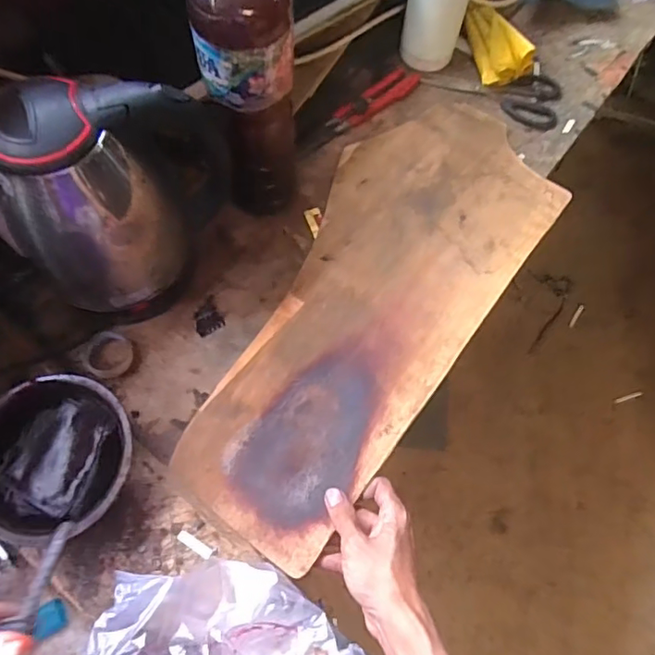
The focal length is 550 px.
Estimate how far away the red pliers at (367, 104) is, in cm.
72.0
